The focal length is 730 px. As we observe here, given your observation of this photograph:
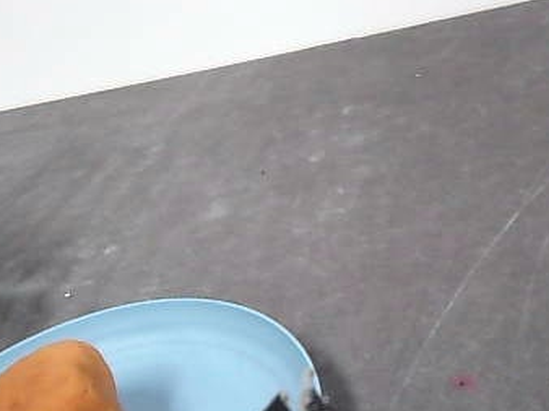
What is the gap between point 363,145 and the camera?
0.534 meters

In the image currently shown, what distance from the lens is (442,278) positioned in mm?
366

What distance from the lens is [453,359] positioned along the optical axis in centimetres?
31.3

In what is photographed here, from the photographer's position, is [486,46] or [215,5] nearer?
[486,46]

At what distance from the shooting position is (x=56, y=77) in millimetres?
853

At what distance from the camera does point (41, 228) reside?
0.554 meters

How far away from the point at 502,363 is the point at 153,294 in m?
0.210

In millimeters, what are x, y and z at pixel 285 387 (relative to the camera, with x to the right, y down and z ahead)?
(5, 80, 315)

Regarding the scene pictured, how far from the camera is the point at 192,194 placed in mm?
538

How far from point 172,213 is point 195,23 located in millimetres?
339

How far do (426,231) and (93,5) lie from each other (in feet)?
1.738

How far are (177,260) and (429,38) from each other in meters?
0.376

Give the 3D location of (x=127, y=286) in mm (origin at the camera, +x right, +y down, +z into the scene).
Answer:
(-89, 49, 444)

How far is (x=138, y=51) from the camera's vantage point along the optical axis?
0.822 metres

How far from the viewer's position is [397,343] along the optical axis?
0.333 m

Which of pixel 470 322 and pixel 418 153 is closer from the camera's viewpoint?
pixel 470 322

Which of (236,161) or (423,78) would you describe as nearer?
(236,161)

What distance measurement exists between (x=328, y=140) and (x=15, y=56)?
454 mm

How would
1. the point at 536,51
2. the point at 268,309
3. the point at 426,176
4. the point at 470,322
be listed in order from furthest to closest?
the point at 536,51, the point at 426,176, the point at 268,309, the point at 470,322

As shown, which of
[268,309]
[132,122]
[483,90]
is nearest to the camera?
[268,309]

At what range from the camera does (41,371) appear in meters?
0.288

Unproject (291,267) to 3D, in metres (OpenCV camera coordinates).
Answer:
(0.010, 0.035, 0.414)
